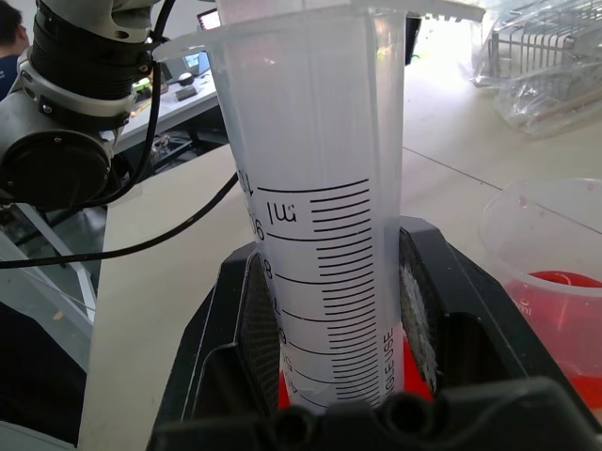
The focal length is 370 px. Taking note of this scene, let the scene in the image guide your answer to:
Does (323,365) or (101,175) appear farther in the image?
(101,175)

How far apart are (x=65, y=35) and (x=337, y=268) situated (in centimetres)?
20.2

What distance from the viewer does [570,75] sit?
1.222 feet

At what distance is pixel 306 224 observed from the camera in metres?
0.072

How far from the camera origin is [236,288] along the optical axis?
7.2 centimetres

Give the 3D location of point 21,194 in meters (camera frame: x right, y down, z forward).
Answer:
(-0.172, -0.018, 0.230)

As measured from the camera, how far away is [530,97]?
0.395 meters

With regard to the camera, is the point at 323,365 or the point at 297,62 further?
the point at 323,365

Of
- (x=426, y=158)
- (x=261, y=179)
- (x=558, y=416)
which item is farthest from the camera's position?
(x=426, y=158)

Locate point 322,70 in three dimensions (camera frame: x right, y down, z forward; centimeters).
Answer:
(0.4, -2.6, 6.3)

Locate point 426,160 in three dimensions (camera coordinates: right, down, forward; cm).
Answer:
(14.9, -7.4, 42.4)

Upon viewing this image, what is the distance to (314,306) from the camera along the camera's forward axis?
81mm

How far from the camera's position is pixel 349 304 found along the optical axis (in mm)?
80

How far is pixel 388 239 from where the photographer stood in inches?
3.05

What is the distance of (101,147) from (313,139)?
0.213 meters

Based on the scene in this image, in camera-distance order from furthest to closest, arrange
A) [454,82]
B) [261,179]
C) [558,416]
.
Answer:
[454,82], [261,179], [558,416]

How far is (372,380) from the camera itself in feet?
0.301

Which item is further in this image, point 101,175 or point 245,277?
point 101,175

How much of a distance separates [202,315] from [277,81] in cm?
4.4

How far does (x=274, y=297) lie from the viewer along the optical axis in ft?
0.285

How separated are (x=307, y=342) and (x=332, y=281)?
0.76 inches

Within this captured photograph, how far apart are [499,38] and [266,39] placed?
0.511 meters
